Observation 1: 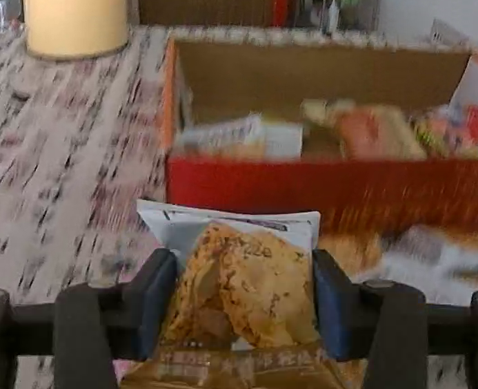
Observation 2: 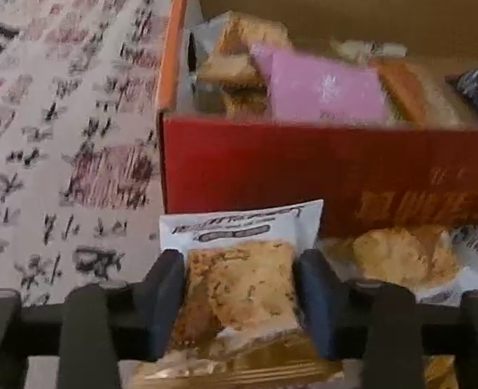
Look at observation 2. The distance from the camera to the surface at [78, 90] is 34.6 centimetres.
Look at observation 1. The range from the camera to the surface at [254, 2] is 129.2 centimetres.
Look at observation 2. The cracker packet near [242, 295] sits 13.6 centimetres from the camera.
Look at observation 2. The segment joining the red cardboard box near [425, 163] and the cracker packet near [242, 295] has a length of 12.0 centimetres.
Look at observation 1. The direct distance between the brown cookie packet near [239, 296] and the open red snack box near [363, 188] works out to 19.8 centimetres.
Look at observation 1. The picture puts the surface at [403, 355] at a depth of 7.7 centimetres.
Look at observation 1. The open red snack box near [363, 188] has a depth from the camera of 31.0 centimetres.
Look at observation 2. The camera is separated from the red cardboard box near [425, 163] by 21.6 centimetres.
